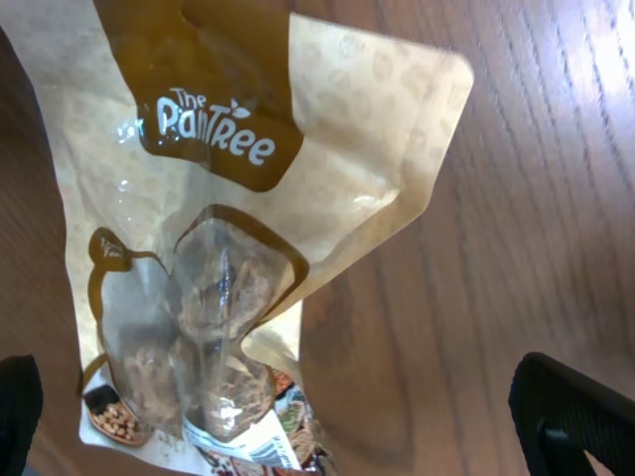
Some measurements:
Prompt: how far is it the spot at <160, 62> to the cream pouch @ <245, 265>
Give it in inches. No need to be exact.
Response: Around 3 in

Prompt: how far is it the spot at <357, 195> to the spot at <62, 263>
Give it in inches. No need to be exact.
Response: Around 6 in

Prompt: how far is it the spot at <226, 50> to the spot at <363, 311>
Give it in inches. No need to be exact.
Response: Around 5 in

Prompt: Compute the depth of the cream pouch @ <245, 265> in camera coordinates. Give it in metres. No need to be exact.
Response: Around 0.15 m

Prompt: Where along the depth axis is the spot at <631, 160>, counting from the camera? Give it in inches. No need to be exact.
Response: Around 6 in

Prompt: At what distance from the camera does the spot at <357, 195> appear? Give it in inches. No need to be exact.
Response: Around 5 in

